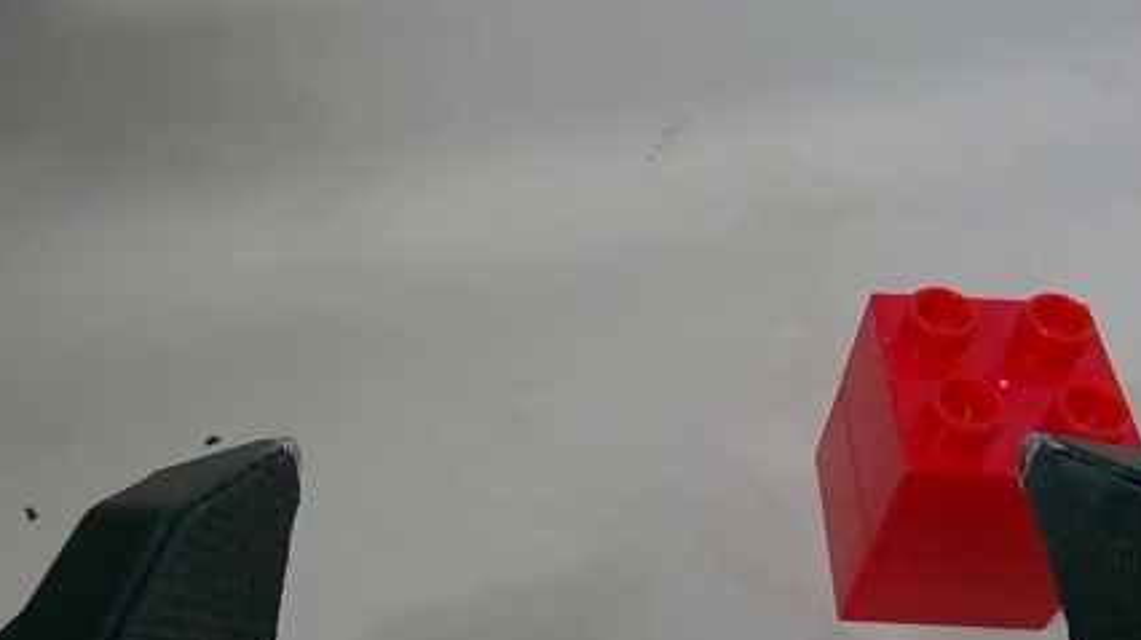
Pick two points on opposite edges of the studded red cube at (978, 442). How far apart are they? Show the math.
Actual span ≈ 4.2 cm
Edges: (970, 625), (985, 301)
Span in the image = √((985 - 970)² + (625 - 301)²) = 324 px
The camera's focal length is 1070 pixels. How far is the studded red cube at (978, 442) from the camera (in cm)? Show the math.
Distance from the camera = focal length · actual span / span in the image = 1070 · 4.2 / 324 = 13.9 cm
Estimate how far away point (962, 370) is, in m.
0.13
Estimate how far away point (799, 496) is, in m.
0.15
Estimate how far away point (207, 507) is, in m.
0.08
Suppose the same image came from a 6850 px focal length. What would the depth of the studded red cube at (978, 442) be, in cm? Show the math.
Distance from the camera = focal length · actual span / span in the image = 6850 · 4.2 / 324 = 88.8 cm
